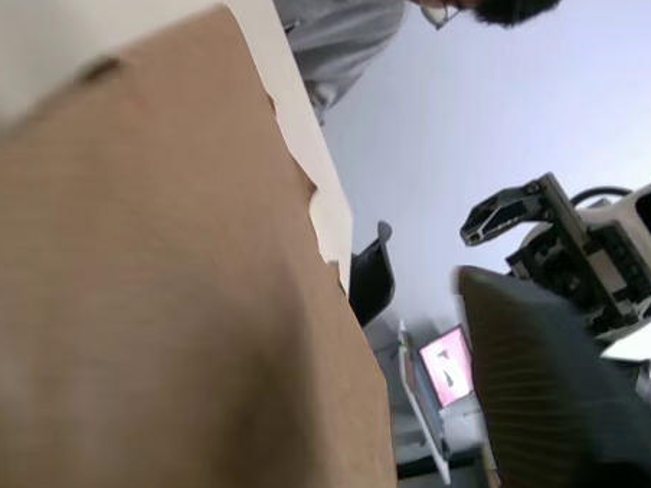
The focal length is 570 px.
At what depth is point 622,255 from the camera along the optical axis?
25.6cm

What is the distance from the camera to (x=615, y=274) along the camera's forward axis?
25.8cm

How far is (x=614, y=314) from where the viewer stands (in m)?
0.26

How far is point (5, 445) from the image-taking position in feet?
0.22

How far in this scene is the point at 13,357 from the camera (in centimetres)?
6.9

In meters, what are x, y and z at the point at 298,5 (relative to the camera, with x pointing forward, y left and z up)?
(0.877, 0.041, 0.372)

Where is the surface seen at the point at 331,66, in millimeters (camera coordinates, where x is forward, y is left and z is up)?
(955, -11, 299)

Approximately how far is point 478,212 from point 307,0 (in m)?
0.69

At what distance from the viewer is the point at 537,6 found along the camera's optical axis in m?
0.81

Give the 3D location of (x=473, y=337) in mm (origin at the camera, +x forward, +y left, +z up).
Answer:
(86, -22, -14)

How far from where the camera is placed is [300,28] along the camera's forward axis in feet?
2.95

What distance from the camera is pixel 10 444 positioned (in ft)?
0.22

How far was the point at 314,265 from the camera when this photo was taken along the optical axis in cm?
12.0
